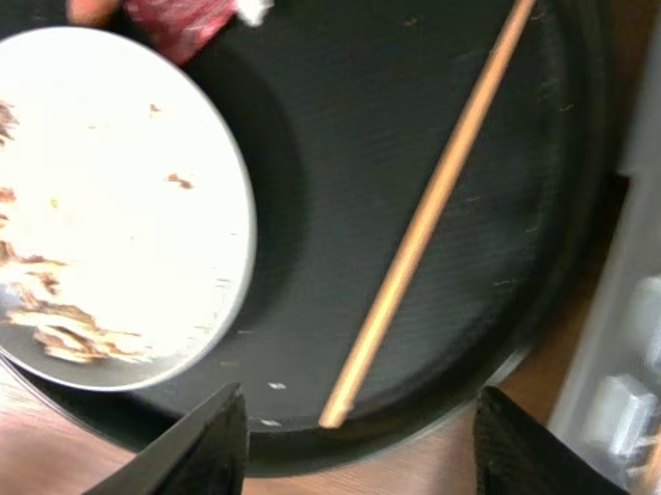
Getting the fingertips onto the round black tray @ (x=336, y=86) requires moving 0.9 cm to the left, 4.6 cm up and 16.8 cm forward.
